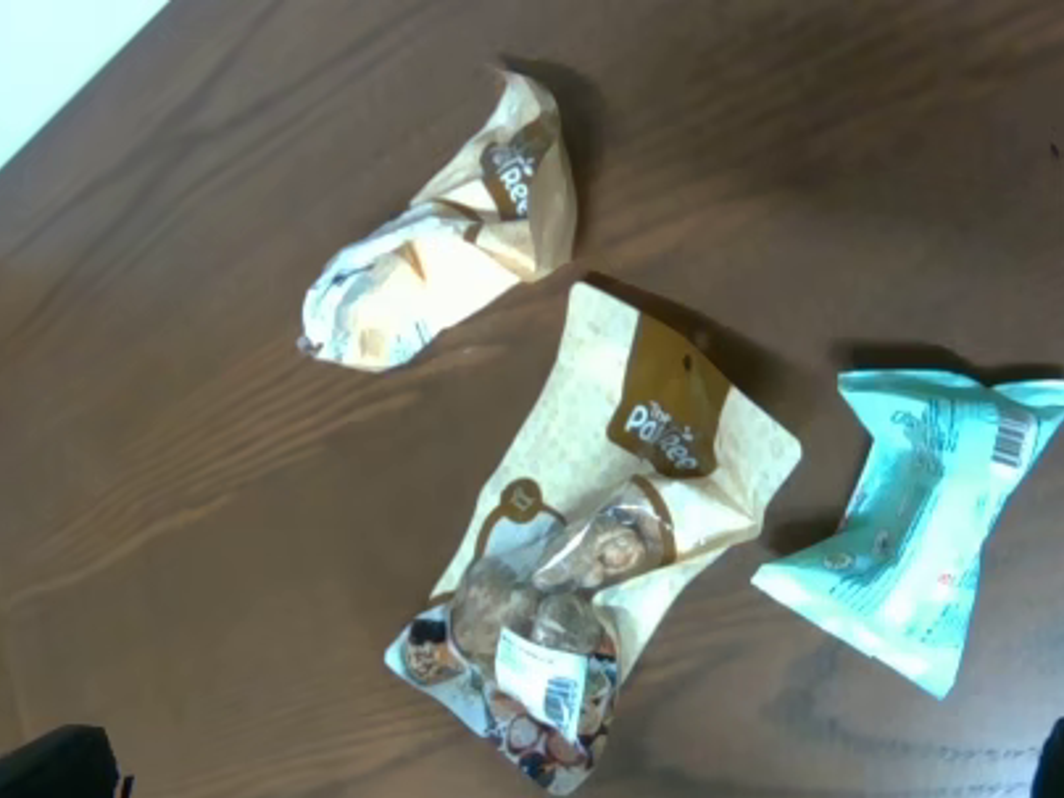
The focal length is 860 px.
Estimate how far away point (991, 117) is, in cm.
34.5
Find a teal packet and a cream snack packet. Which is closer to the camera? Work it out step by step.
Teal packet: pixel (880, 583), depth ≈ 32.0 cm
Cream snack packet: pixel (649, 462), depth ≈ 40.1 cm
Depths: 32.0 < 40.1
Closer to the camera: teal packet
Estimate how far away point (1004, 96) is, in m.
0.343
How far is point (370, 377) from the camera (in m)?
0.500
